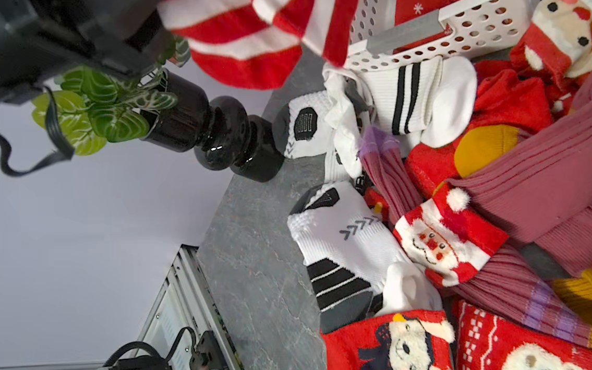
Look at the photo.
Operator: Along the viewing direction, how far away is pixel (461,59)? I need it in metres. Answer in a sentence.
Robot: The z-distance from the camera to pixel (461,59) is 0.301 m.
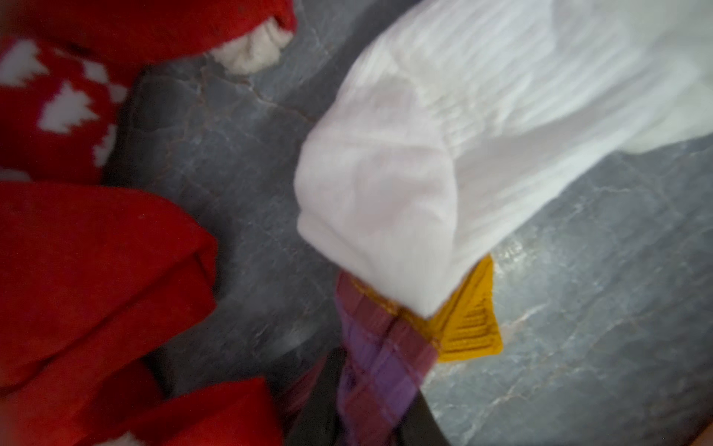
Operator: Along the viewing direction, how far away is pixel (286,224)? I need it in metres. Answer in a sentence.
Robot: The z-distance from the camera to pixel (286,224) is 0.095 m.
